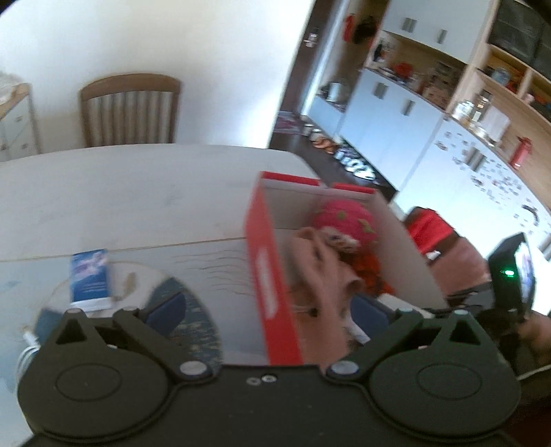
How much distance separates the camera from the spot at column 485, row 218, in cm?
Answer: 118.7 cm
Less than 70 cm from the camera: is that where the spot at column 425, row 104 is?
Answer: no
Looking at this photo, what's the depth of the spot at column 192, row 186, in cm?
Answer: 41.8 cm
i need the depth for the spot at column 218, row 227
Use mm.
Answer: 370 mm
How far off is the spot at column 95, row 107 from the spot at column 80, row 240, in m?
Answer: 0.791 m
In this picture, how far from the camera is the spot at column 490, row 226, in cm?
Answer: 116.1 cm
